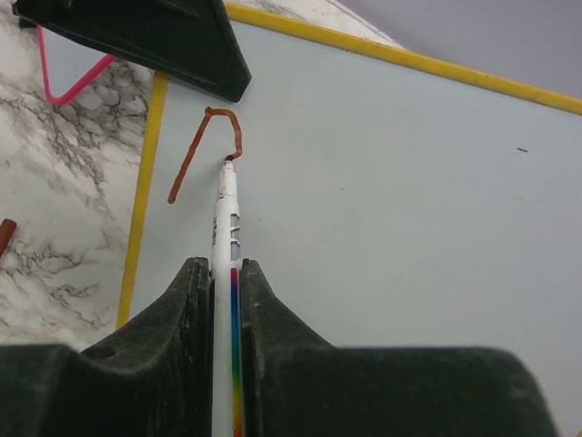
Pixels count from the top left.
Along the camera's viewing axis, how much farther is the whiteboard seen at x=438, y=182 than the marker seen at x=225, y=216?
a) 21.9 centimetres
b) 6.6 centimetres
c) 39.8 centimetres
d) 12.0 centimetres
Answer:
b
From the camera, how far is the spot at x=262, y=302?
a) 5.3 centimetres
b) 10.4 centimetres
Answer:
b
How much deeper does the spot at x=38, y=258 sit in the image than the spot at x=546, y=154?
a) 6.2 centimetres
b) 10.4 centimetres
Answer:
b
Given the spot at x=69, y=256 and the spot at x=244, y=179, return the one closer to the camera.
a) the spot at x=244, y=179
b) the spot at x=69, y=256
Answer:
a
